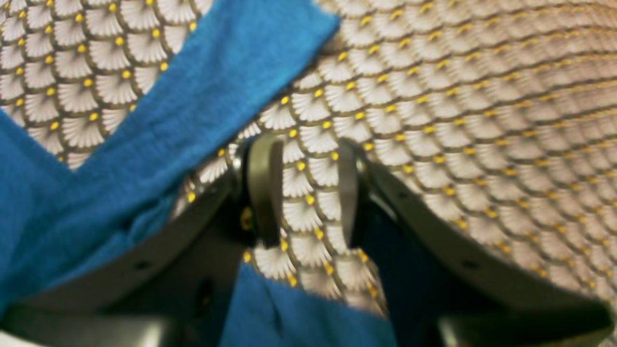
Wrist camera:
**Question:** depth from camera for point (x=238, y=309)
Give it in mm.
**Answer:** 180 mm.

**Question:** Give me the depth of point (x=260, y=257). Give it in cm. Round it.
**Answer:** Point (x=260, y=257) sits about 19 cm away.

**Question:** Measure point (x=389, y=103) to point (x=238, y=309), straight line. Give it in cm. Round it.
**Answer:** About 19 cm apart.

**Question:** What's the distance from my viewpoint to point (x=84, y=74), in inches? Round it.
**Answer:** 8 in from the camera.

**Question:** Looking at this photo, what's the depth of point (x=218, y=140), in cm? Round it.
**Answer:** About 20 cm.

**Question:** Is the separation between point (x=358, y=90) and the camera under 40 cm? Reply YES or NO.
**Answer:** YES

